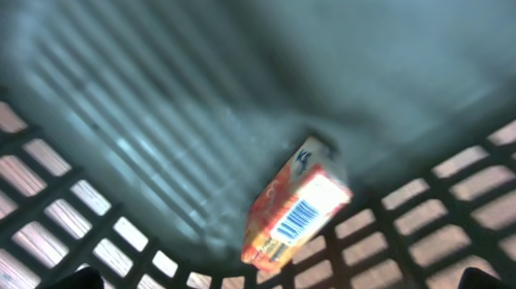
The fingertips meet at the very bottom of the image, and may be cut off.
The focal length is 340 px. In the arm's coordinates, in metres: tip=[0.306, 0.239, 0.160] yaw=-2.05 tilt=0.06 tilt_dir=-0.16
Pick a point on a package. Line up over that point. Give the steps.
Package: at (306, 194)
Going straight down, the gripper lands at: (278, 136)
Offset right in the picture ≈ 0.016 m
Offset up in the picture ≈ -0.016 m
Picture right, in the arm's axes = (cos(yaw), sin(yaw)) = (cos(-2.05), sin(-2.05)) = (-0.461, -0.887)
Picture up, in the arm's axes = (-sin(yaw), cos(yaw)) = (0.887, -0.461)
Move = offset right × picture right + offset up × picture up = 0.016 × (-0.461, -0.887) + (-0.016) × (0.887, -0.461) = (-0.022, -0.007) m
Target = tip + move = (0.306, 0.239) + (-0.022, -0.007) = (0.284, 0.232) m
Length of the move = √((-0.022)² + (-0.007)²) = 0.023 m
Already lined up (within 0.02 m)? 0.023 ≥ 0.02, so no
